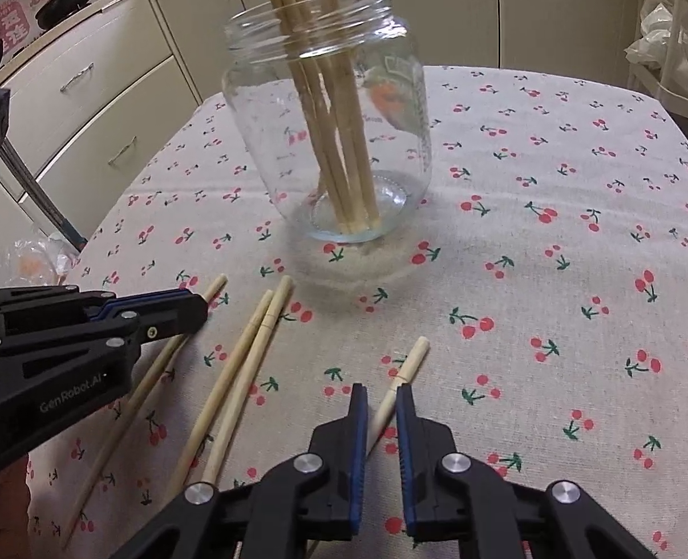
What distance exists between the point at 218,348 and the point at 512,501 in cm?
14.0

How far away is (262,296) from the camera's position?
17.1 cm

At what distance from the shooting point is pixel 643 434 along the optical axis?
0.280 ft

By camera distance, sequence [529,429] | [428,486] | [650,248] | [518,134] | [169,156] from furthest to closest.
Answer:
[169,156] > [518,134] > [650,248] > [529,429] > [428,486]

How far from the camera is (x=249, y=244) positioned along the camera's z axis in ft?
0.647

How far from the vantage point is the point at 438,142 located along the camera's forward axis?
215 millimetres

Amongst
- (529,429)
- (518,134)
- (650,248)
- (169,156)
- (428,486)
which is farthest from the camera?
(169,156)

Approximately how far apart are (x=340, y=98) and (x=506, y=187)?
0.110 m

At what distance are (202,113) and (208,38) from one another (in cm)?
95.1

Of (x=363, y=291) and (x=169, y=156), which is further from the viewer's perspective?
(x=169, y=156)

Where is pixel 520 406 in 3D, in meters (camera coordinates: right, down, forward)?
(0.063, 0.046, 0.110)

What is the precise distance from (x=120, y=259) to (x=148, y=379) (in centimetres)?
11.9

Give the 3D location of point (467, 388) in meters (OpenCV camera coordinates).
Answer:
(0.045, 0.040, 0.120)

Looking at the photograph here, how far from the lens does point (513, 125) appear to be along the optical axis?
211 mm

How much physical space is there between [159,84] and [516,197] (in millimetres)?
1349

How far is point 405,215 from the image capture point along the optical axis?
0.574 ft

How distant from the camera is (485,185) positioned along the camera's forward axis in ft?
0.596

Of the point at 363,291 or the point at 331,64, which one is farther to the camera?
the point at 363,291

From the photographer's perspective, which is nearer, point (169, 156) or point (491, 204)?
point (491, 204)

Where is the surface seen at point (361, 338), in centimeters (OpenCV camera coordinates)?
(0.7, 2.4, 14.4)

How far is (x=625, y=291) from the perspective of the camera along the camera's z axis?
0.122m

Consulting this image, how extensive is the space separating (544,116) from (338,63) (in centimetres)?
18.9

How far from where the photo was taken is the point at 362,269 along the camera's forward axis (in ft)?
0.544
